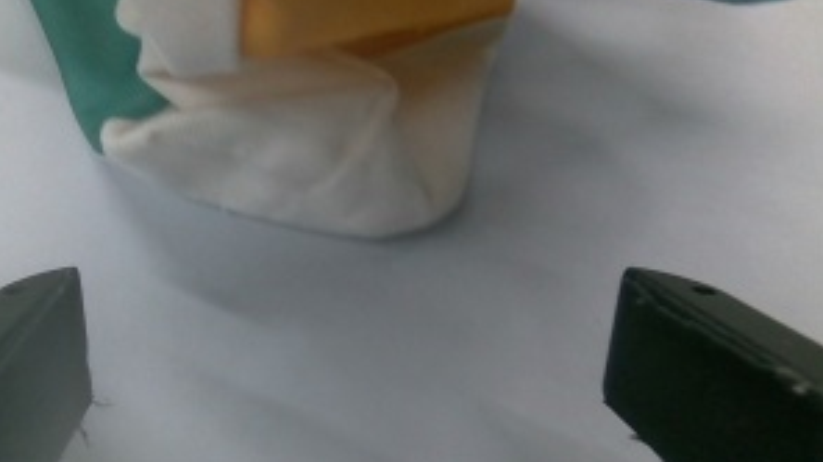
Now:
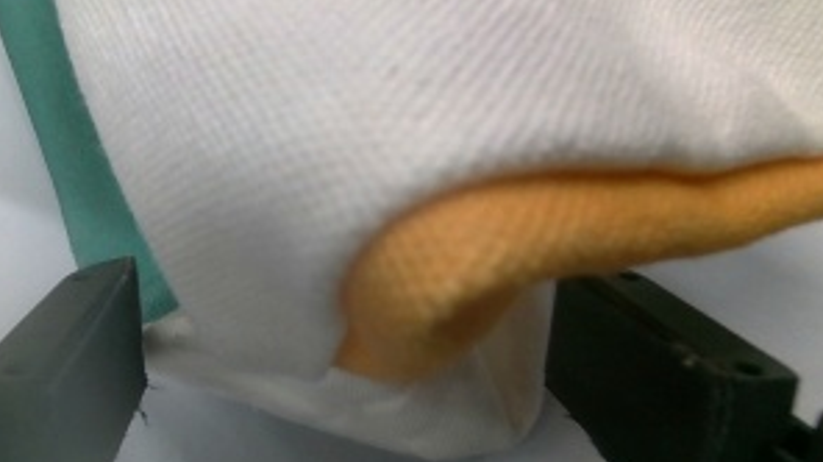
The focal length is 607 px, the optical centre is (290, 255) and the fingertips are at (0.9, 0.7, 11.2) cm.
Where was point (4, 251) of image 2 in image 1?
[14, 113]
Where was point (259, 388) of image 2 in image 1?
[225, 181]
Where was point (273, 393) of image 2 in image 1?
[238, 191]
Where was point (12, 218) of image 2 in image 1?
[20, 89]
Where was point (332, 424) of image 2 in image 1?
[285, 212]
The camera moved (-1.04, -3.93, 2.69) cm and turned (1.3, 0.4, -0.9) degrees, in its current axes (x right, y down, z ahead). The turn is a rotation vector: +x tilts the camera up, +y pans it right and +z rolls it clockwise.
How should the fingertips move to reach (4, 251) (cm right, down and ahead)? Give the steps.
Same point in image 1: (14, 113)
Lens distortion: small
With the camera's turn undone = (14, 113) rotated by (-1.3, -0.4, 0.9) degrees = (12, 123)
Shift in y = 123 - 251 = -128 px
Pixels from centre = 123 - 255 = -132 px
Depth = (focal length × move down - pixels from centre × move ahead) / shift = (607 × (-3.93) - (-132) × 2.69) / (-128) = (-2385.51 - (-355.08)) / (-128) = -2030.43 / (-128) = 15.9 cm
Right of the camera = (x - centre x) × depth / focal length = (4 - 290) × 15.9 / 607 = -7.5 cm
Down from the camera = (y - centre y) × depth / focal length = (251 - 255) × 15.9 / 607 = -0.1 cm
From the fingertips = (right, down, depth) - fingertips = (-7.5, -0.1, 15.9) - (0.9, 0.7, 11.2) = (-8.4, -0.8, 4.7) cm
Between the fingers? no
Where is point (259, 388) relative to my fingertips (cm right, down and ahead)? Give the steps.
Same point in image 1: (225, 181)
Lens distortion: small
With the camera's turn undone = (225, 181) rotated by (-1.3, -0.4, 0.9) degrees = (222, 194)
Shift in y = 194 - 388 = -194 px
Pixels from centre = 194 - 255 = -61 px
Depth = (focal length × move down - pixels from centre × move ahead) / shift = (607 × (-3.93) - (-61) × 2.69) / (-194) = (-2385.51 - (-164.09)) / (-194) = -2221.42 / (-194) = 11.5 cm
Right of the camera = (x - centre x) × depth / focal length = (259 - 290) × 11.5 / 607 = -0.6 cm
Down from the camera = (y - centre y) × depth / focal length = (388 - 255) × 11.5 / 607 = 2.5 cm
From the fingertips = (right, down, depth) - fingertips = (-0.6, 2.5, 11.5) - (0.9, 0.7, 11.2) = (-1.5, 1.8, 0.3) cm
Between the fingers? no
